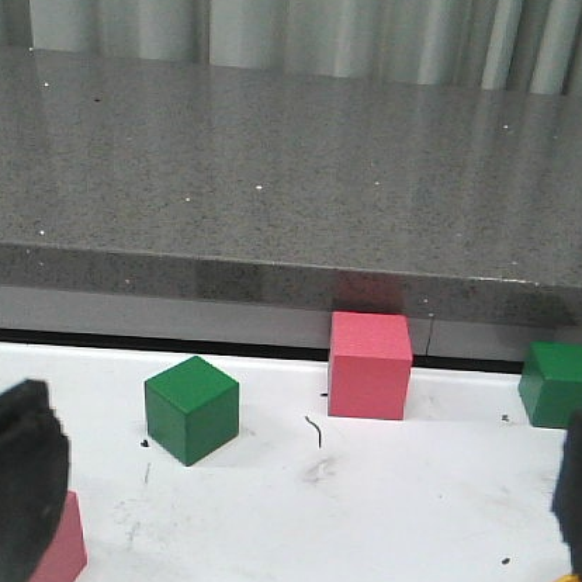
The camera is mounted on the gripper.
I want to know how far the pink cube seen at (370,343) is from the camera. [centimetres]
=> 52.0 centimetres
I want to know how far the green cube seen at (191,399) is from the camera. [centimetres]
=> 46.6 centimetres
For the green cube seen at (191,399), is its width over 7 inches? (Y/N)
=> N
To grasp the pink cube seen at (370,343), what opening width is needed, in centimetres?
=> 5.9 centimetres
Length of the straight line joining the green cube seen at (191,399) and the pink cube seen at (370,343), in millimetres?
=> 139 millimetres
